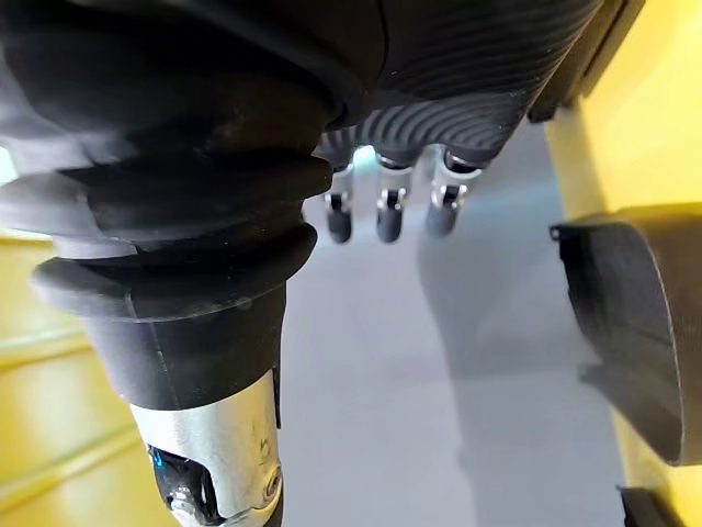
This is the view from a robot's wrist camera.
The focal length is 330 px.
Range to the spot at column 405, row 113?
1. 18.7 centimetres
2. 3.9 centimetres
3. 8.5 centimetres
3.
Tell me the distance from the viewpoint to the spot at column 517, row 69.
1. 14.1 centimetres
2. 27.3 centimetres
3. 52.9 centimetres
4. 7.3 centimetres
4.
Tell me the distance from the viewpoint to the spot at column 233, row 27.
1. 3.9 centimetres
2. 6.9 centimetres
1.
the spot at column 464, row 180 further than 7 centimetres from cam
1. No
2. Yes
2.
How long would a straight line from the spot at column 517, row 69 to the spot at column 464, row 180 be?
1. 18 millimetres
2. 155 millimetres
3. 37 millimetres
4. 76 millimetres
4.
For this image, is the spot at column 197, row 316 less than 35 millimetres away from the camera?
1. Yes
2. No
2.
